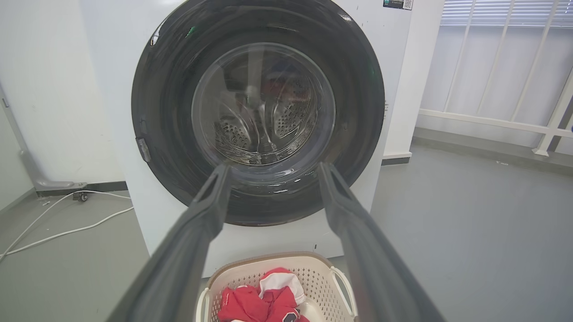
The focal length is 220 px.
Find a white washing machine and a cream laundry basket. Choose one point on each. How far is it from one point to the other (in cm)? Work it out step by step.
White washing machine: at (239, 79), depth ≈ 44.6 cm
Cream laundry basket: at (327, 307), depth ≈ 53.6 cm
Gap in the image plane ≈ 57.1 cm
Depth gap = 53.6 − 44.6 = 9.0 cm
Distance = √(gap in the image plane² + depth gap²) = √(57.1² + 9.0²) = 57.8 cm
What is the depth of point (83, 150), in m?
0.948
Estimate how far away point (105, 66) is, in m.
0.365
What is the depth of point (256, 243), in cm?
59.8
